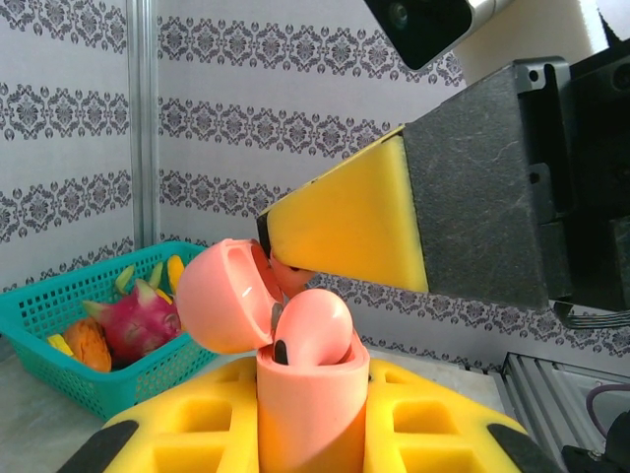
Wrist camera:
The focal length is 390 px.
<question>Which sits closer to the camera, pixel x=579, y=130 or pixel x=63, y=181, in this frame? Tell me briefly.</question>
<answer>Between pixel x=579, y=130 and pixel x=63, y=181, the one more in the foreground is pixel x=579, y=130.</answer>
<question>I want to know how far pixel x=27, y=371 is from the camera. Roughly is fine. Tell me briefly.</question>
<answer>In camera coordinates, pixel x=27, y=371 has a depth of 52 centimeters.</answer>
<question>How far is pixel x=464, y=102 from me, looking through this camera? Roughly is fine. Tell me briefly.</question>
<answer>Relative to the camera, pixel x=464, y=102 sits at a depth of 9 centimeters.</answer>
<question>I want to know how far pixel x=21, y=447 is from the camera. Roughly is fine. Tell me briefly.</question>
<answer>The camera is separated from pixel x=21, y=447 by 42 centimeters.</answer>
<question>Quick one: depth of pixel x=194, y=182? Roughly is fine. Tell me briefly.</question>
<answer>The range from the camera to pixel x=194, y=182 is 75 centimeters.</answer>
